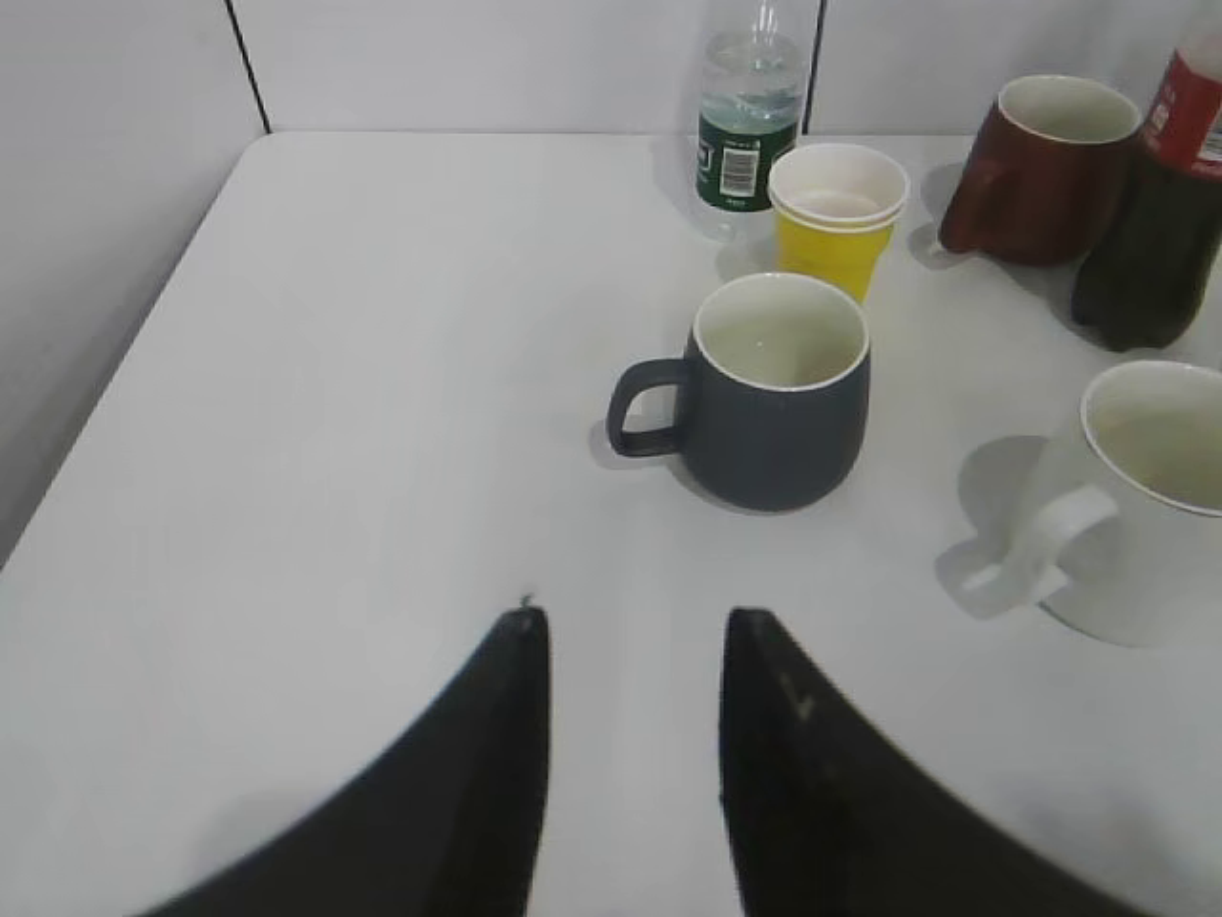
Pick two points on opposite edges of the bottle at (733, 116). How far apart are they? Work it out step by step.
Physical size ≈ 5.5 cm
Edges: (699, 114), (796, 121)
Apparent size = √((796 - 699)² + (121 - 114)²) = 97 px
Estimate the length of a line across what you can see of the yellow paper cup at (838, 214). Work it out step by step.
Physical size ≈ 6.7 cm
Edges: (771, 187), (889, 235)
Apparent size = √((889 - 771)² + (235 - 187)²) = 127 px
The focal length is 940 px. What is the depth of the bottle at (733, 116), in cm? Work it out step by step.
Depth = focal length · physical size / apparent size = 940 · 5.5 / 97 = 53.3 cm
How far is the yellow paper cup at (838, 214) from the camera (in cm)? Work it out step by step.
Depth = focal length · physical size / apparent size = 940 · 6.7 / 127 = 49.6 cm
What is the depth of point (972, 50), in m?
0.629
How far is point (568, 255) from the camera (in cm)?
57.5
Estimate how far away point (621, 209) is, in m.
0.608
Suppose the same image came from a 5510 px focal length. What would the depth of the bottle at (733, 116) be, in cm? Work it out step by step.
Depth = focal length · physical size / apparent size = 5510 · 5.5 / 97 = 312.4 cm
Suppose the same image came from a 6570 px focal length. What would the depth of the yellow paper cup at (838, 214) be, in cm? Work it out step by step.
Depth = focal length · physical size / apparent size = 6570 · 6.7 / 127 = 346.6 cm
